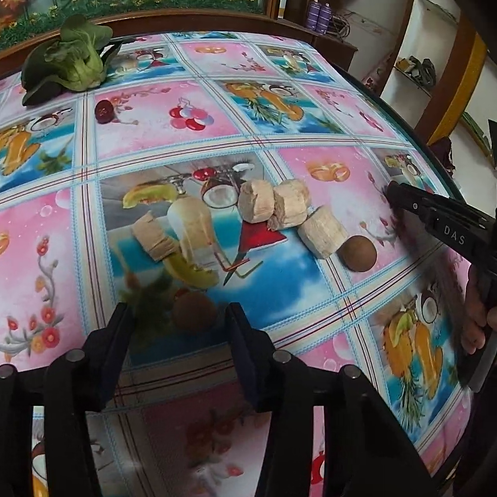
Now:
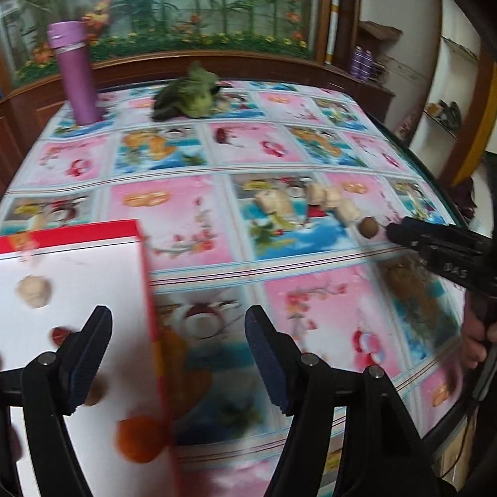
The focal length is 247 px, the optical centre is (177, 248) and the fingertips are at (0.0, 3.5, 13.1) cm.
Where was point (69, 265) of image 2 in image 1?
out of view
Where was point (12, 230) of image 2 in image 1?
out of view
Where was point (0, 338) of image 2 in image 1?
out of view
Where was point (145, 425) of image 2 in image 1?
out of view
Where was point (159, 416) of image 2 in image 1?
out of view
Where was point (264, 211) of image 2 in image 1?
[152, 252]
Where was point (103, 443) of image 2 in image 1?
out of view
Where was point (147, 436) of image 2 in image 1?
out of view
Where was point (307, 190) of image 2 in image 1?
[242, 195]
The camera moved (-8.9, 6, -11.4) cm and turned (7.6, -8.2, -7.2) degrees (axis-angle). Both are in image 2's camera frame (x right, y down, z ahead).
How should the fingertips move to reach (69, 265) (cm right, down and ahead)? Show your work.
Match in image 1: out of view, so can't triangulate
Depth ≈ 21.7 cm
Right of the camera ≈ -10.2 cm
Down from the camera ≈ 1.7 cm
From the fingertips = (right, down, depth) − fingertips = (-10.2, 1.7, 21.7) − (0.0, 3.5, 13.1) = (-10.2, -1.8, 8.6) cm
Would closing now pinch that exact spot? no
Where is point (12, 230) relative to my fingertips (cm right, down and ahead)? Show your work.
Match in image 1: out of view, so can't triangulate
Depth ≈ 24.8 cm
Right of the camera ≈ -19.8 cm
Down from the camera ≈ -2.1 cm
From the fingertips = (right, down, depth) − fingertips = (-19.8, -2.1, 24.8) − (0.0, 3.5, 13.1) = (-19.8, -5.6, 11.7) cm
Would closing now pinch that exact spot? no
